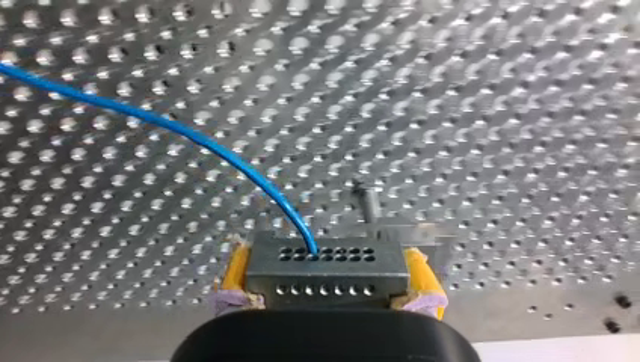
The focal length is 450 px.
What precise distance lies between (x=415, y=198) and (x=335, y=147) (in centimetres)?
6.8

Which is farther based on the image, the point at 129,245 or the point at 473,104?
the point at 129,245

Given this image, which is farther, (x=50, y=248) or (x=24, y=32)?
(x=50, y=248)

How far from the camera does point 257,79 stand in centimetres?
26.2

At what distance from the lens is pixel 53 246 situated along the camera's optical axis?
1.058ft

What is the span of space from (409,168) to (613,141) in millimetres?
129

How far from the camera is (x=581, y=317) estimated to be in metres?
0.38

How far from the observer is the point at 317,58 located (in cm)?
25.7

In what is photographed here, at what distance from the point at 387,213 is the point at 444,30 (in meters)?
0.12

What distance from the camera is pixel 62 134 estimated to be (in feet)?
0.91

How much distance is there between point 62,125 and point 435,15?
0.741ft

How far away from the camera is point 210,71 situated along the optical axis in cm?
26.1

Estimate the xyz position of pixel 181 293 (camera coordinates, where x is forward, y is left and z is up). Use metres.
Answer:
(0.353, 0.108, -0.077)

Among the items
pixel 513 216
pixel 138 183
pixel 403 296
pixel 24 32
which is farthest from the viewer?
pixel 513 216

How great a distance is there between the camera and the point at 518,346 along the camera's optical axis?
1.329 feet

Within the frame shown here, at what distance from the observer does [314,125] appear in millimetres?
279

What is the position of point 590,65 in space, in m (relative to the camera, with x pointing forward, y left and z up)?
(0.263, -0.155, 0.074)

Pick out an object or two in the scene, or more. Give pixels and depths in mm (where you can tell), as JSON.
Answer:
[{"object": "grey connector block", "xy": [325, 270], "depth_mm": 129}, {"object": "thin blue cable", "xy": [187, 136]}, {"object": "short post", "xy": [369, 202], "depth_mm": 293}]
